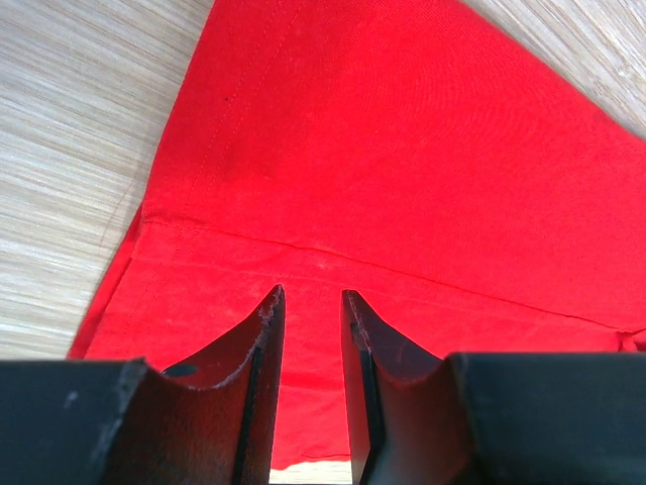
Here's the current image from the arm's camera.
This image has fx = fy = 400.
distance from the spot at pixel [391, 347] to the spot at pixel [294, 183] (millimeters)	104
the spot at pixel [236, 184] camera depth (millimeters)	169
estimated 3D distance, the spot at pixel [236, 184] to the spot at pixel [55, 20] (millimeters)	79
the spot at pixel [391, 347] distance from lens (millimeters)	88
closer one (the spot at pixel [55, 20], the spot at pixel [309, 113])	spot at pixel [55, 20]
camera range to the spot at pixel [294, 183] (millimeters)	175
